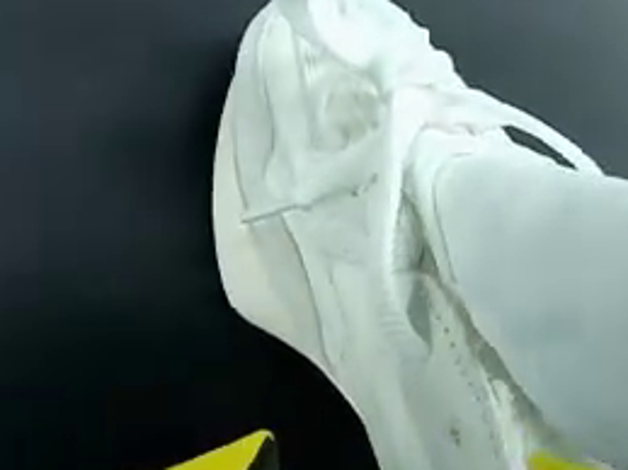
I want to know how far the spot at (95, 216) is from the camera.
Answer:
174 mm from the camera.
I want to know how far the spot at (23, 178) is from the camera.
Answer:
170 mm from the camera.
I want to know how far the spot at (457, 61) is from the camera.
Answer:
248 mm from the camera.
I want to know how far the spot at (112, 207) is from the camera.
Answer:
177 mm from the camera.
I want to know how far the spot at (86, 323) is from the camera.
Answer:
161 mm from the camera.
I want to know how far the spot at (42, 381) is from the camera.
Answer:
150 mm from the camera.
